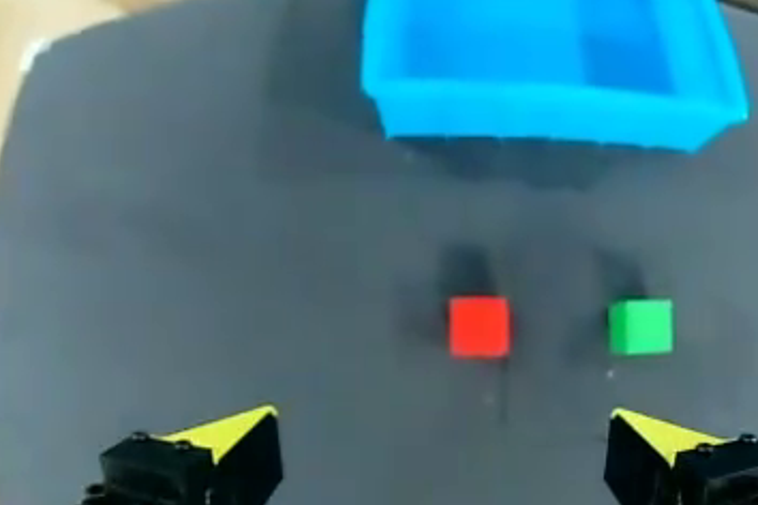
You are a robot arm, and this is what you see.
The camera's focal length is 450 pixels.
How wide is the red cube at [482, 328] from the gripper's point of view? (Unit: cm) ~3.3 cm.
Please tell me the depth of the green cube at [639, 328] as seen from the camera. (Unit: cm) ~24.0 cm.
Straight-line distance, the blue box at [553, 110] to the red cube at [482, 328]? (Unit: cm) ~12.8 cm.
